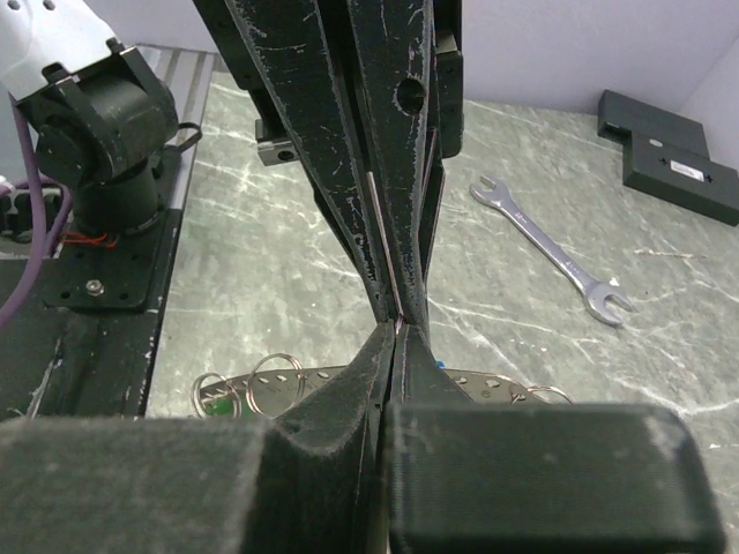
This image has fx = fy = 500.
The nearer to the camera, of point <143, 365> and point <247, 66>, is point <247, 66>.
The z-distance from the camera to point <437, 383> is 10 centimetres.
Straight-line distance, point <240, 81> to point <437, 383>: 11 centimetres.
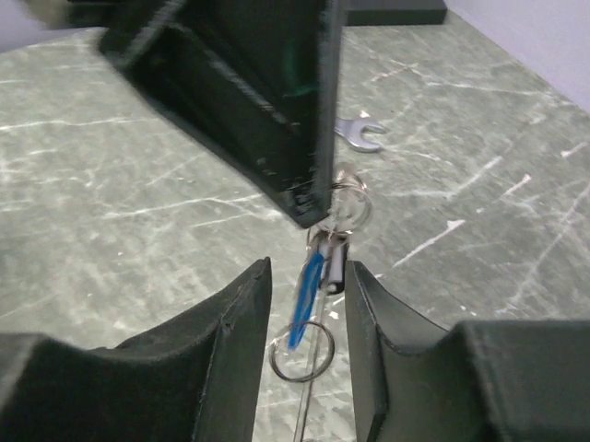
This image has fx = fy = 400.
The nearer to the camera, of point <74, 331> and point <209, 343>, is point <209, 343>.
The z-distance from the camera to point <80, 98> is 50 centimetres.
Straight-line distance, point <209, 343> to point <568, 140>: 55 centimetres.
